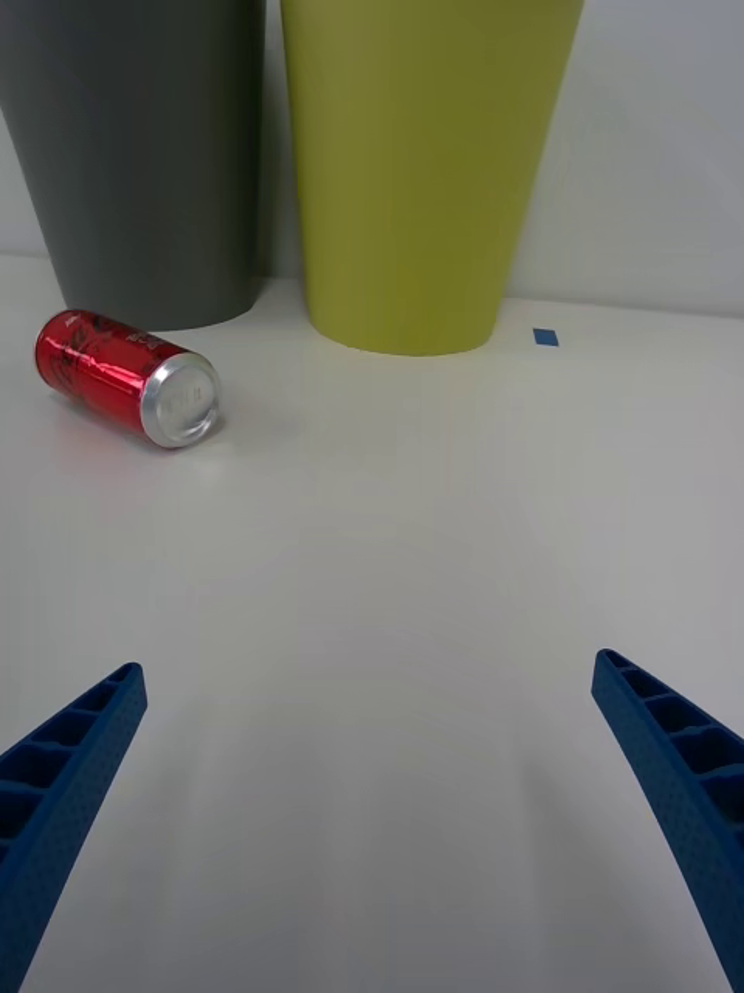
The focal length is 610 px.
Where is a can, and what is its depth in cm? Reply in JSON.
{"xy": [166, 394], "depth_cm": 30.6}
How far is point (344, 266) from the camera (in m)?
0.43
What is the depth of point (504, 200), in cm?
40.0
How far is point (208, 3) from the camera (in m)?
0.36
